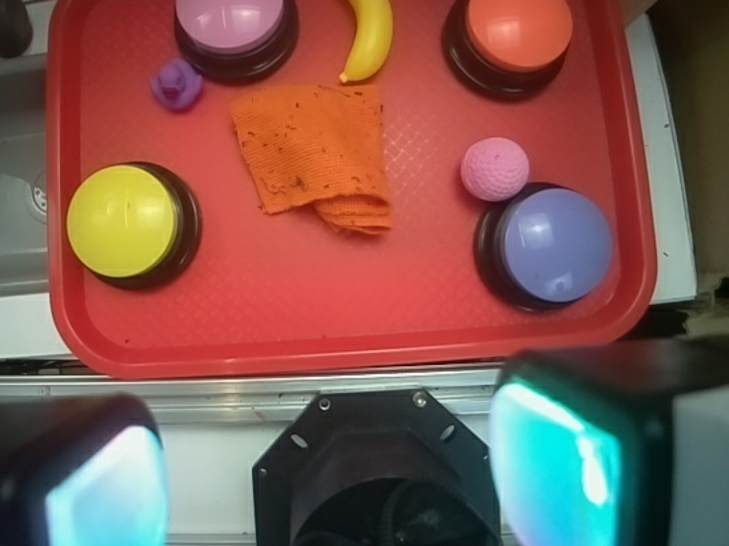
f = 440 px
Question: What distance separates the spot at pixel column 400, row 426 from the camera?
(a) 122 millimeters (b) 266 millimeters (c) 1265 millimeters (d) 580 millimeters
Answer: (b) 266 millimeters

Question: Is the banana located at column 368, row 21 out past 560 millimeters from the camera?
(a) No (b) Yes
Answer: (a) No

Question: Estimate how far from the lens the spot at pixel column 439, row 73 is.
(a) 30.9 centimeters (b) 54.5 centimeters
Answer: (a) 30.9 centimeters

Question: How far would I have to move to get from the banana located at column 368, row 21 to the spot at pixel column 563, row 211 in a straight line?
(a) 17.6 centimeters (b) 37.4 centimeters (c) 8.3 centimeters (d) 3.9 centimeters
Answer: (a) 17.6 centimeters

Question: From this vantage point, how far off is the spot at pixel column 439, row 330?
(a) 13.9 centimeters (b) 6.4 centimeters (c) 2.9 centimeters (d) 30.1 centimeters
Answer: (d) 30.1 centimeters

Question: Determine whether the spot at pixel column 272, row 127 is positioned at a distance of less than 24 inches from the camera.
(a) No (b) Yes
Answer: (b) Yes

